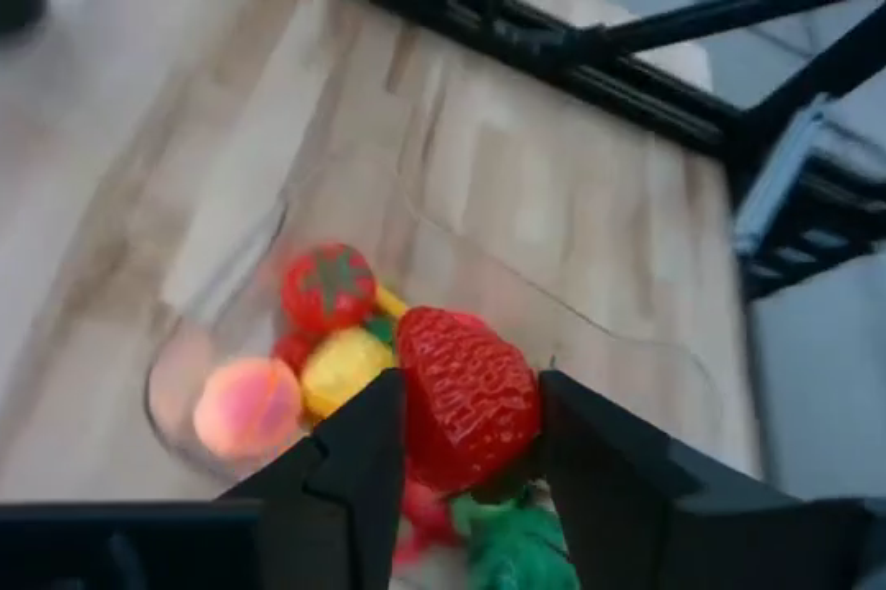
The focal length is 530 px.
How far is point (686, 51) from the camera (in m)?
0.594
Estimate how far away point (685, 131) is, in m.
0.545
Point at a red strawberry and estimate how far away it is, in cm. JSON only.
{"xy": [474, 408], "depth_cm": 9.6}
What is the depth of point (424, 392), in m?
0.099
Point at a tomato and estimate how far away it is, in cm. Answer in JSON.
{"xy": [328, 277], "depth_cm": 29.8}
